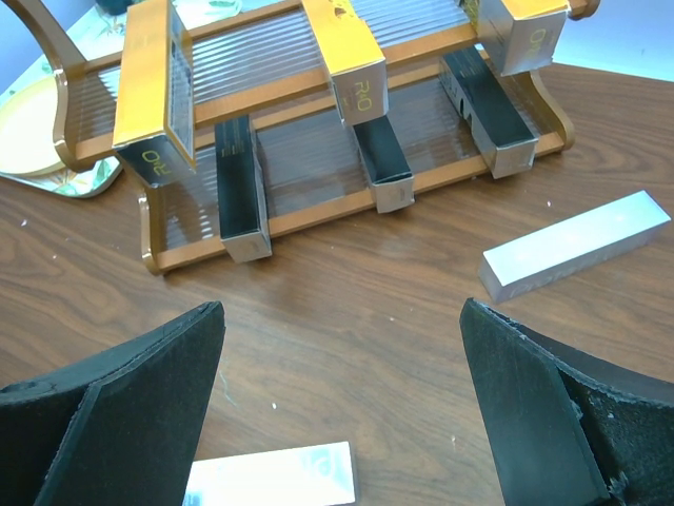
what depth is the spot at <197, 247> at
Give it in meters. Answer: 0.459 m.
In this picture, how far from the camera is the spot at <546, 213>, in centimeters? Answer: 44.2 cm.
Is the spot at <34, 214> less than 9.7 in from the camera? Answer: No.
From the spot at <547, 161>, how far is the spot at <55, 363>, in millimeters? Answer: 590 mm.
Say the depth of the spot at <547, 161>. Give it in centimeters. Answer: 47.3 cm.
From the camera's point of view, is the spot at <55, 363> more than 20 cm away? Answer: Yes.
